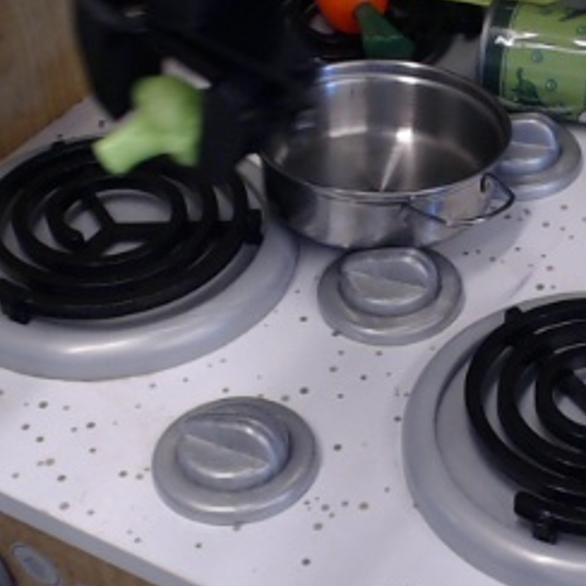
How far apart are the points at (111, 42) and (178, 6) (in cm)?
4.7
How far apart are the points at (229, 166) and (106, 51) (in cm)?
5.4
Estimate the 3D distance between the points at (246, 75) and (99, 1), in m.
0.055
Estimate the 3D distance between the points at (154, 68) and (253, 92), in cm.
7.5
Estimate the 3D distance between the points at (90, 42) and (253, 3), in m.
0.062
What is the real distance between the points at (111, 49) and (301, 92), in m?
0.075
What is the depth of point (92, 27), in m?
0.474
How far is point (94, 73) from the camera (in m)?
0.494
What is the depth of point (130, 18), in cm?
47.5
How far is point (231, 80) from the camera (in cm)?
46.1
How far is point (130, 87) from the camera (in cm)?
51.0
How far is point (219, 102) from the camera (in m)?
0.462
